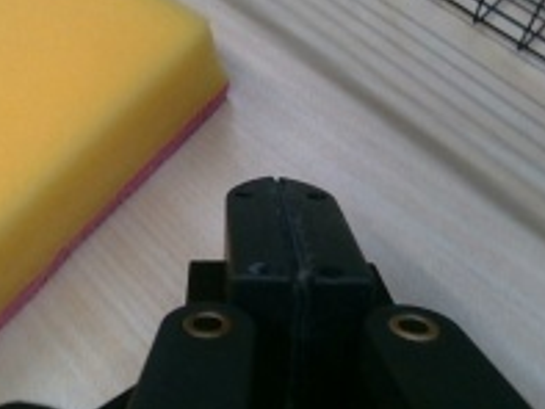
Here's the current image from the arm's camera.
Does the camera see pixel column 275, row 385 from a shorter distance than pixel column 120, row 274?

yes

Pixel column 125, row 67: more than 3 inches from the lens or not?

yes

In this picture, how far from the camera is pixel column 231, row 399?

2.3 inches

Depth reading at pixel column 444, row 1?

6.4 inches

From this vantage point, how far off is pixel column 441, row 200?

5.5 inches

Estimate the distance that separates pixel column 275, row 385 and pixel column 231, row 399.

0.8 inches

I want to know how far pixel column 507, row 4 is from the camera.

6.3 inches

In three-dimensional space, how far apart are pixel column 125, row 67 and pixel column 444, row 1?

3.5 inches

